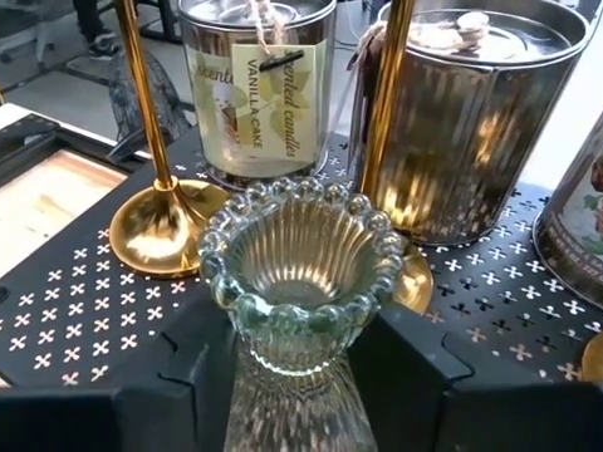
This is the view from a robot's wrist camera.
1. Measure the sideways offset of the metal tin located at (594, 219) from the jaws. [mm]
Around 118 mm right.
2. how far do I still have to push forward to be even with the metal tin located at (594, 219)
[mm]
That'd be 50 mm.
